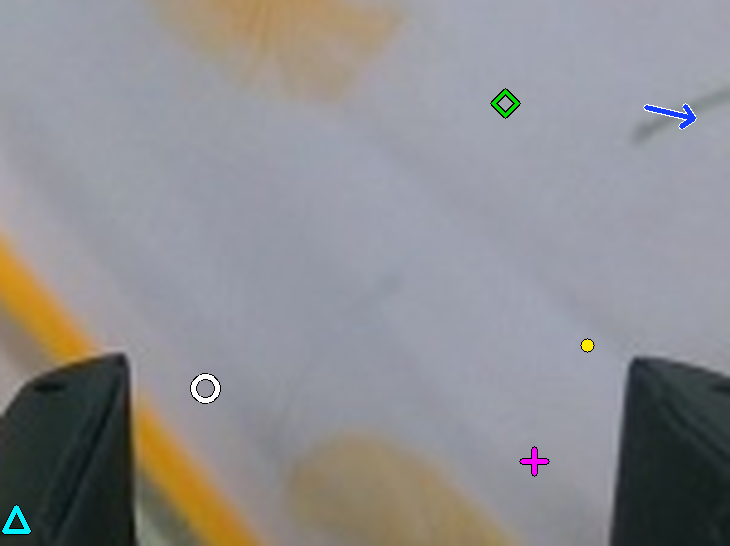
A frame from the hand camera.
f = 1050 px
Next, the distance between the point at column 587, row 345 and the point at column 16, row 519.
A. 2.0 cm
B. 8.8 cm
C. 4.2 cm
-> B. 8.8 cm
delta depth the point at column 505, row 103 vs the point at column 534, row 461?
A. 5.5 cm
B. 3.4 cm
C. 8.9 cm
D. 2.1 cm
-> B. 3.4 cm
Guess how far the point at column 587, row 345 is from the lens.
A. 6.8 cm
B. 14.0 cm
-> B. 14.0 cm
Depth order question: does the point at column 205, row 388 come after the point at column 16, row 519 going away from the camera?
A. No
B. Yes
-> B. Yes
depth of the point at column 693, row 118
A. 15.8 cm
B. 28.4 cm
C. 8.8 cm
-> A. 15.8 cm
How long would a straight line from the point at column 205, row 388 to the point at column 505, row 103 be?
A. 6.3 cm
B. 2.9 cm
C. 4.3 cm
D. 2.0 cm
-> A. 6.3 cm
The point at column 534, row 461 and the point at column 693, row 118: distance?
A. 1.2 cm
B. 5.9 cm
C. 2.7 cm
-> B. 5.9 cm
